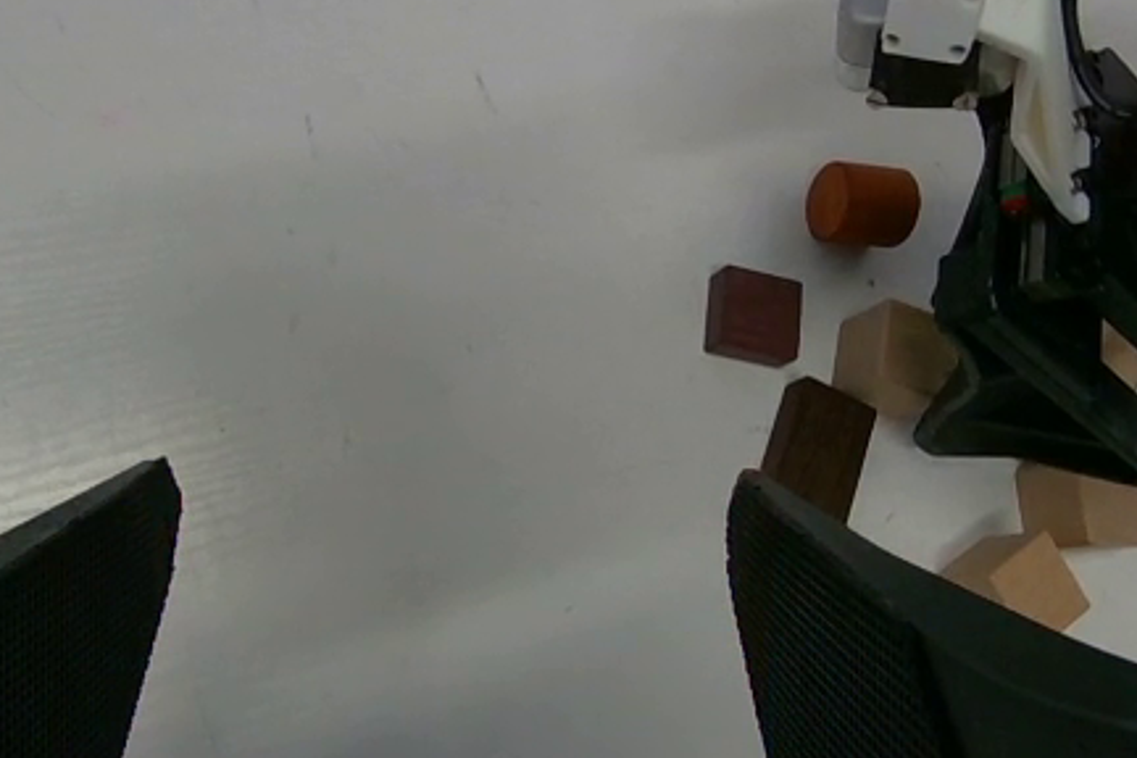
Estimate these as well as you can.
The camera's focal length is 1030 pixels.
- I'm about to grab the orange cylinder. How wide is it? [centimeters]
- 3.9 cm or so.
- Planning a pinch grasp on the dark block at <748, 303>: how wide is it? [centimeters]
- 3.2 cm wide.
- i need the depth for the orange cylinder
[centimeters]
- Depth: 36.0 cm.
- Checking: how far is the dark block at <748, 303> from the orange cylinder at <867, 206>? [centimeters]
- I'd say 5.7 cm.
